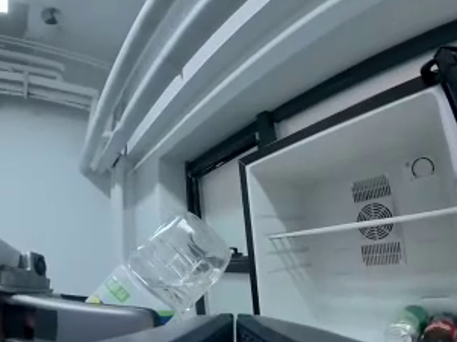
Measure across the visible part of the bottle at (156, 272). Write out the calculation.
True size ~ 5.7 cm
Edge pixels: (136, 250), (188, 306)
Apparent size = sqrt((188 - 136)**2 + (306 - 250)**2) = 76 px
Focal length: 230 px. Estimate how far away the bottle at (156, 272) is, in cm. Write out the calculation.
Distance = focal length * true size / apparent size = 230 * 5.7 / 76 = 17.2 cm
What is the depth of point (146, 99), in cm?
132.1
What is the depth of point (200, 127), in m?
1.423
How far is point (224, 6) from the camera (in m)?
0.779
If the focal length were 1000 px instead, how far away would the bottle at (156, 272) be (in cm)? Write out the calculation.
Distance = focal length * true size / apparent size = 1000 * 5.7 / 76 = 75.0 cm
